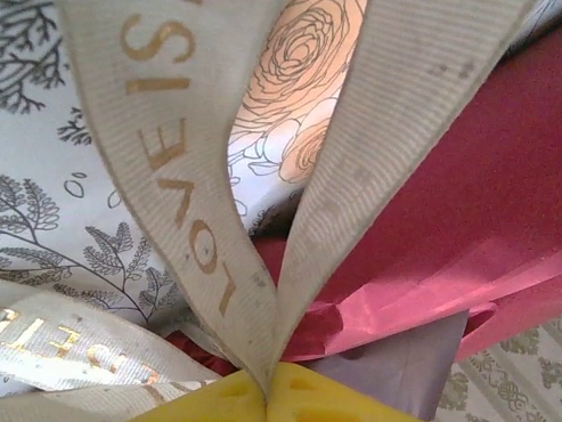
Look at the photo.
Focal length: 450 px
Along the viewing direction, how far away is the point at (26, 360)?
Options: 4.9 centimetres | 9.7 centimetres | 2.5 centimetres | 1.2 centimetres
9.7 centimetres
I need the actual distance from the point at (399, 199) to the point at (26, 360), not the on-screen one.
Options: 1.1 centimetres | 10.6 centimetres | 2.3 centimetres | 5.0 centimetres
10.6 centimetres
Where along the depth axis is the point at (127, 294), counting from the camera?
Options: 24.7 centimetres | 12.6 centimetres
12.6 centimetres
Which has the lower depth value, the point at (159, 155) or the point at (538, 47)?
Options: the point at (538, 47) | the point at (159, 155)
the point at (159, 155)
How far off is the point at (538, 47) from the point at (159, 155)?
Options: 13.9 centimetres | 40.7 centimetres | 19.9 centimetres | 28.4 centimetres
13.9 centimetres
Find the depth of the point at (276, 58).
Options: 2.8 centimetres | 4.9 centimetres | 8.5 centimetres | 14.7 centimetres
8.5 centimetres
